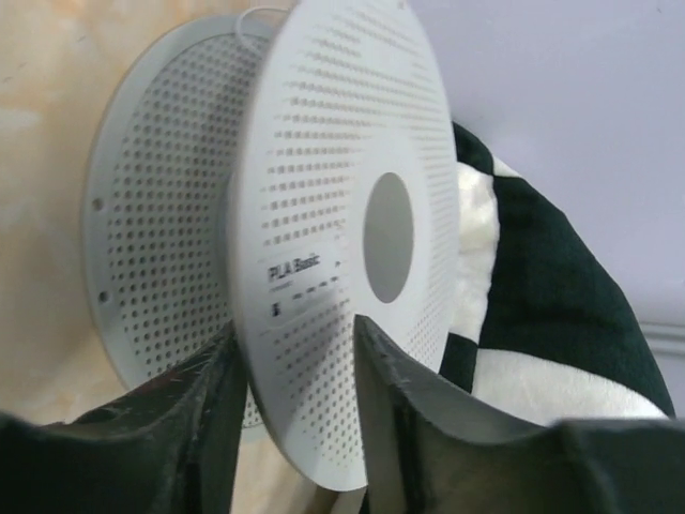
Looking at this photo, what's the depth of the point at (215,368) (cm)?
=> 9.7 centimeters
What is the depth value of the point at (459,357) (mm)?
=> 286 millimeters
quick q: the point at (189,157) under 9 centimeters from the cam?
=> no
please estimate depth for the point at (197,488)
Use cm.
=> 7.3 centimeters
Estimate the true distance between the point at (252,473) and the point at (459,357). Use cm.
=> 13.9 centimeters
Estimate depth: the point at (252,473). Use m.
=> 0.225 meters
